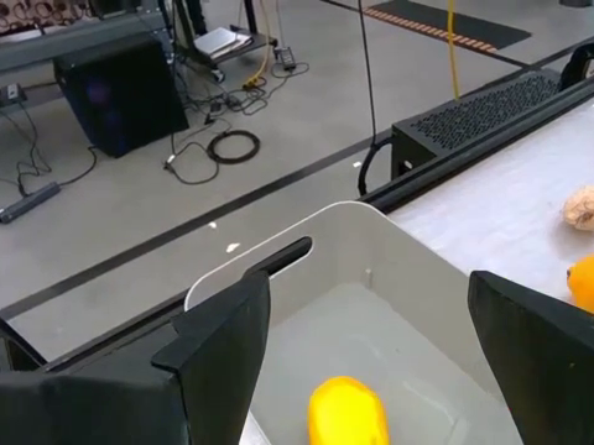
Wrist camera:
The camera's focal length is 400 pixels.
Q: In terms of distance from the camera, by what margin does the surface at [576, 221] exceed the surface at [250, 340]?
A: 24.0 cm farther.
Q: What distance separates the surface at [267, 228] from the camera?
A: It's about 169.0 cm away.
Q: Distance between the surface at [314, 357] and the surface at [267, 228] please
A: ~141.1 cm
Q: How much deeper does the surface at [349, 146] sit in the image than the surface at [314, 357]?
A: Around 176.9 cm, I think.
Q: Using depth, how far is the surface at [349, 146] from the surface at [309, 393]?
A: They're about 187.6 cm apart.
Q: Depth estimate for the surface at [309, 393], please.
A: About 27.0 cm from the camera.
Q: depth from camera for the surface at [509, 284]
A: Depth: 9.1 cm.
